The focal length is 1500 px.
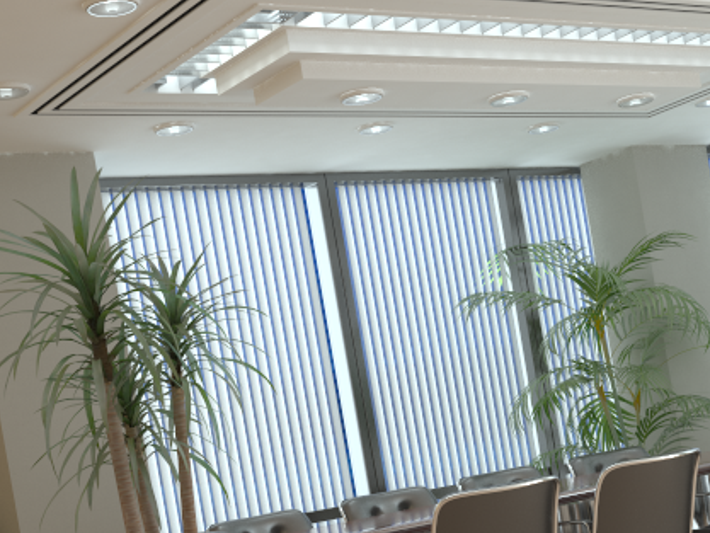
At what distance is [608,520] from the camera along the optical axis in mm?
6685

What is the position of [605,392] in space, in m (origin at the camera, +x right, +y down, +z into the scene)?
(1.81, 0.90, 10.77)

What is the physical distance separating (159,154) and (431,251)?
254 cm

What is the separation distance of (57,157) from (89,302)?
433cm

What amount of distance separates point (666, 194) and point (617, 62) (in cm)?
331

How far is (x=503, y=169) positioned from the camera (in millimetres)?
11384

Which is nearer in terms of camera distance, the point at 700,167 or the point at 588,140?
the point at 588,140

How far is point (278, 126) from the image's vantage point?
8978mm

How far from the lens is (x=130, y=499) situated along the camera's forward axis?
458 cm

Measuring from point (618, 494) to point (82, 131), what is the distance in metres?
3.61

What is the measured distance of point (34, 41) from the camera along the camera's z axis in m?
6.77

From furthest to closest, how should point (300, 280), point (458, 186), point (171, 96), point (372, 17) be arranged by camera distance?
point (458, 186) → point (300, 280) → point (171, 96) → point (372, 17)

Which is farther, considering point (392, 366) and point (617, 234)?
point (617, 234)

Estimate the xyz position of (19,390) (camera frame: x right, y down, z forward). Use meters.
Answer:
(-1.81, 0.69, 8.40)

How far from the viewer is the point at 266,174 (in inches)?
405

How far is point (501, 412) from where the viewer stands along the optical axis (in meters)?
11.1

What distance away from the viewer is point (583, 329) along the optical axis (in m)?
11.6

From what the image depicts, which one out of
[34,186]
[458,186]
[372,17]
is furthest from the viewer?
[458,186]

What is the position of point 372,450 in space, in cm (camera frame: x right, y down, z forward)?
(11, 126, 1028)

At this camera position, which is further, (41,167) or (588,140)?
(588,140)

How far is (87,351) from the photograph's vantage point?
8656mm

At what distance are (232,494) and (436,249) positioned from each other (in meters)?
2.46

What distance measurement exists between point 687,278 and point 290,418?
3315mm
